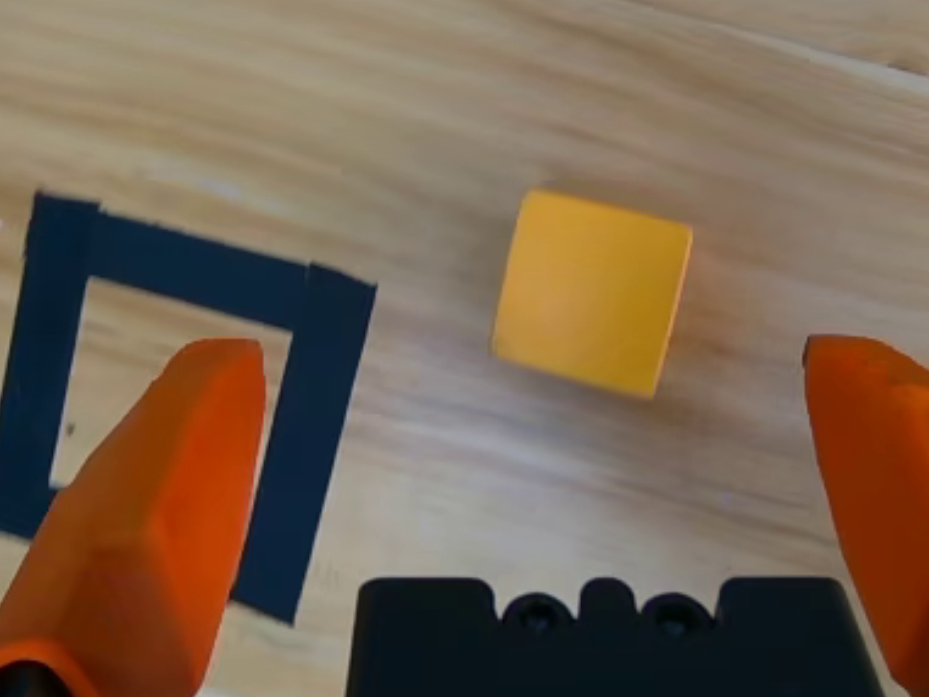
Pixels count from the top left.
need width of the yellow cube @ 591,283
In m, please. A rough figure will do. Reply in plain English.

In reality, the yellow cube @ 591,283 is 0.04 m wide.

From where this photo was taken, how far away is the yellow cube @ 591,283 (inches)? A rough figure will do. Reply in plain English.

From the viewpoint of this photo, the yellow cube @ 591,283 is 8 in away.

